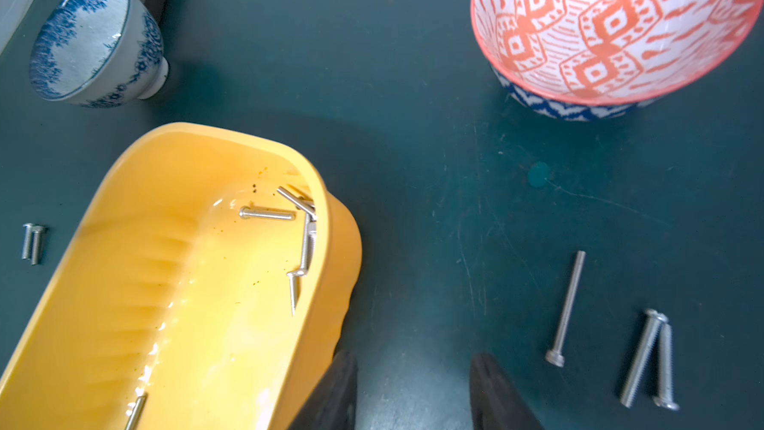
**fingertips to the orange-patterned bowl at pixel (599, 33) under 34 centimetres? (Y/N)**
Y.

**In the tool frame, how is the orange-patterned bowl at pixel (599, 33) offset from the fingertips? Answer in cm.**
You'd move 11.8 centimetres right, 9.8 centimetres up and 14.1 centimetres forward.

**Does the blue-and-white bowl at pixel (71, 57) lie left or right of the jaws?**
Left.

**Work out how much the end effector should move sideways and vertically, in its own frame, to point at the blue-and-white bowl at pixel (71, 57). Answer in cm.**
The in-plane displacement from the gripper axis to the blue-and-white bowl at pixel (71, 57) amounts to 32.6 centimetres left and 8.4 centimetres up.

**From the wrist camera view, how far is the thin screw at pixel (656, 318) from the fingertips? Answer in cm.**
Roughly 12.8 centimetres.

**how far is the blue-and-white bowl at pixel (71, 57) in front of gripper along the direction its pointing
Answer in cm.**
Around 24.4 centimetres forward.

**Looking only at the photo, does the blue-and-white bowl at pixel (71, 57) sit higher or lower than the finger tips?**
The blue-and-white bowl at pixel (71, 57) is higher in the photo.

